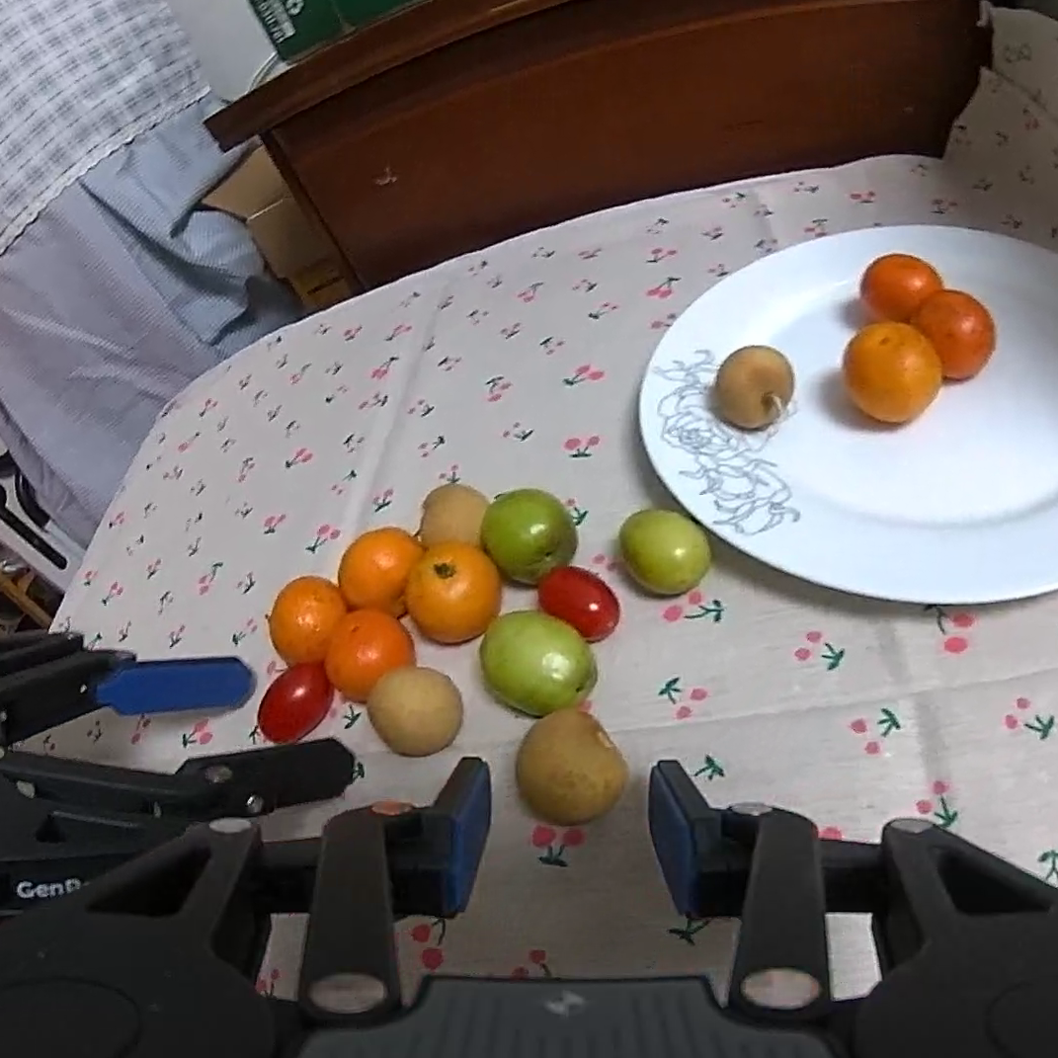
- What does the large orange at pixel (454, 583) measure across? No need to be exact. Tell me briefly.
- My estimate is 3 centimetres.
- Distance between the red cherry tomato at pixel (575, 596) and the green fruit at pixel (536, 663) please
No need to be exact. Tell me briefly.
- They're about 3 centimetres apart.
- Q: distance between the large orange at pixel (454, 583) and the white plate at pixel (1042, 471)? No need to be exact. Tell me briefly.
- Somewhere around 19 centimetres.
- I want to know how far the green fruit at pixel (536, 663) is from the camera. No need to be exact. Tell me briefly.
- 20 centimetres from the camera.
